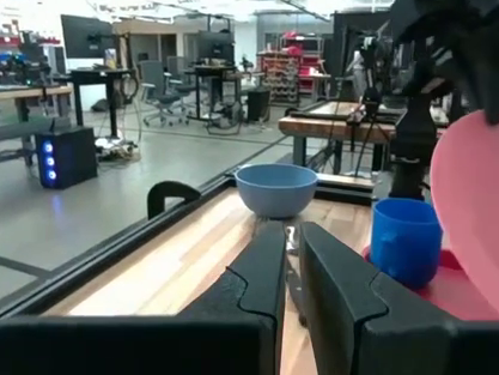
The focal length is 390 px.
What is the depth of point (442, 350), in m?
0.044
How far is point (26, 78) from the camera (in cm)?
310.0
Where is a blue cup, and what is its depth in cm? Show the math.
Pixel: (406, 243)
Endpoints: (371, 240), (440, 246)
Span in the image = sqrt((440 - 371)^2 + (246 - 240)^2) = 69 px
True span: about 8.0 cm
Distance = focal length * true span / span in the image = 390 * 8.0 / 69 = 45.2 cm
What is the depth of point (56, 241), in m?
2.519
